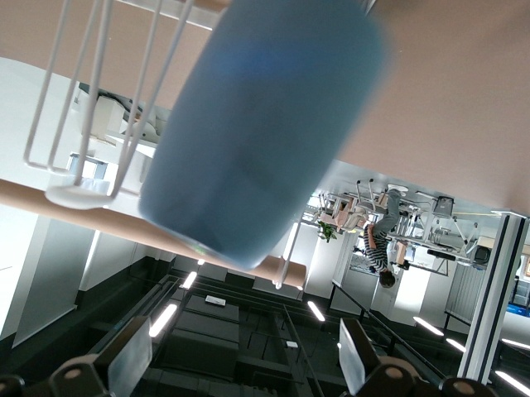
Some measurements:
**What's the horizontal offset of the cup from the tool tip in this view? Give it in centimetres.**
It's 1.0 centimeters right.

